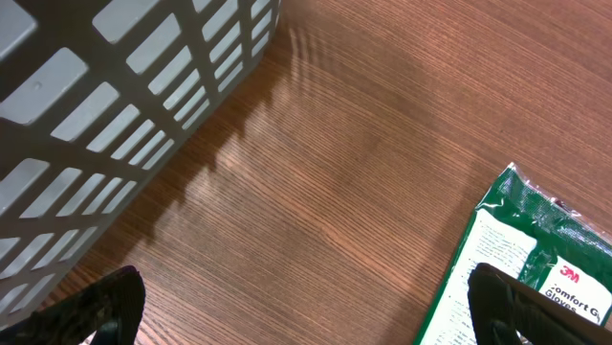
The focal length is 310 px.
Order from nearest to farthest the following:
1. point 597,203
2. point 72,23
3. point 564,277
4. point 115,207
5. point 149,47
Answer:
1. point 72,23
2. point 149,47
3. point 115,207
4. point 564,277
5. point 597,203

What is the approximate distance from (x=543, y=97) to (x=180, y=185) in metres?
0.346

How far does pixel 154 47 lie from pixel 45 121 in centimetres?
4.8

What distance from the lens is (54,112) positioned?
10.3 centimetres

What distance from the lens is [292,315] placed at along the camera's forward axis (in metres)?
0.243

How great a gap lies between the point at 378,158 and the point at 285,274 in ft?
0.411

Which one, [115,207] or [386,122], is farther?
[386,122]

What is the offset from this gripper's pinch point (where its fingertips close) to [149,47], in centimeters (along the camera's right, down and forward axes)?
(-6.2, -8.3, 2.6)

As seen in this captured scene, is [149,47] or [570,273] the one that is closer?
[149,47]

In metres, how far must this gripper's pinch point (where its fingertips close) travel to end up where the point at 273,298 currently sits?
0.164

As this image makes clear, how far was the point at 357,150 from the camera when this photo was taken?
0.892ft

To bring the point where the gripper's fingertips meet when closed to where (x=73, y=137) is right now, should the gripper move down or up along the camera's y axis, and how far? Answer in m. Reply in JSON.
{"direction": "up", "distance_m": 0.048}

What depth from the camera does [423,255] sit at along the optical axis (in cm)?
25.9

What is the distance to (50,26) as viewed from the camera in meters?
0.081

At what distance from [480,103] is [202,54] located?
0.828 ft

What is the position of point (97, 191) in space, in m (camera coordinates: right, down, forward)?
(-0.116, 0.010, 0.169)

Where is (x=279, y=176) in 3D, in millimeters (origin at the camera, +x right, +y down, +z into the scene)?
(-24, 3, 262)

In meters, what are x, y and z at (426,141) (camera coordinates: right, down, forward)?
(0.107, -0.028, 0.279)

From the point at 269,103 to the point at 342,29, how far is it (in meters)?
0.103

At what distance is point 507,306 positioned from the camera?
0.256ft

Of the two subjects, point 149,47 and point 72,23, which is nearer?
point 72,23

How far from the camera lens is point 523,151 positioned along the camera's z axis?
0.933 feet

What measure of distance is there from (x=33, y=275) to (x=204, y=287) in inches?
4.13

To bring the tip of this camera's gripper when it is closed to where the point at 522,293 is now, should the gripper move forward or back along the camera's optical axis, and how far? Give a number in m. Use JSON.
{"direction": "back", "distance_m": 0.021}

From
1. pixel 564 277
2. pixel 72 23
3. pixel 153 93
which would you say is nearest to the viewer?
pixel 72 23

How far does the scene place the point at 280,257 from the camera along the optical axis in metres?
0.250

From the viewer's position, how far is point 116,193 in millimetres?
193
